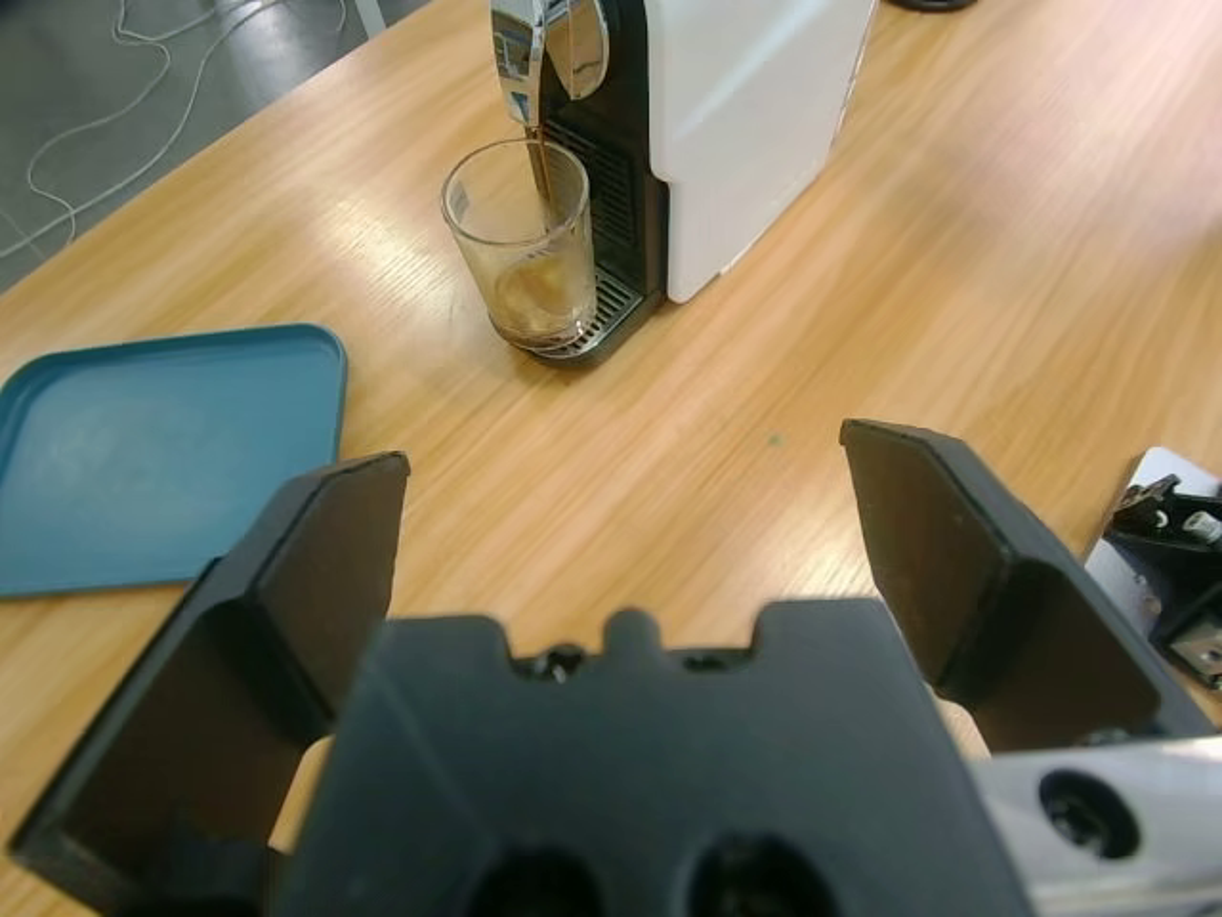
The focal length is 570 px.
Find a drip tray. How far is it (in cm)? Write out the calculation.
Pixel: (621, 310)
Edges: (560, 364), (628, 285)
Span in the image = √((628 - 560)² + (364 - 285)²) = 104 px
True span ≈ 6.8 cm
Depth = focal length · true span / span in the image = 570 · 6.8 / 104 = 37.3 cm
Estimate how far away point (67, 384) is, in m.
0.375
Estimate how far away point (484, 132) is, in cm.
45.6
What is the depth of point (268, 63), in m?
1.737
